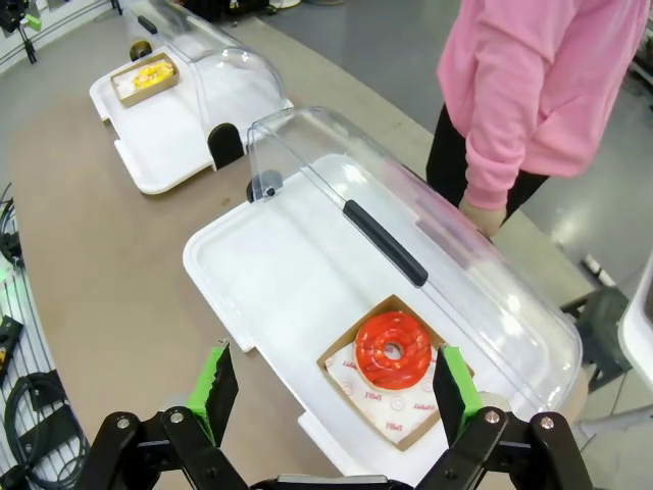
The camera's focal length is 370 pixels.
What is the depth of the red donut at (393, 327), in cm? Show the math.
Actual size ≈ 9.2 cm
Edges: (393, 311), (393, 389)
Size in the image = 389 - 311 = 78 px
Depth = focal length × actual size / size in the image = 370 × 9.2 / 78 = 43.6 cm
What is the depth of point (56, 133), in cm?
63.9
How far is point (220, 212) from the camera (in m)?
0.541
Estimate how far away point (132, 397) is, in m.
0.403
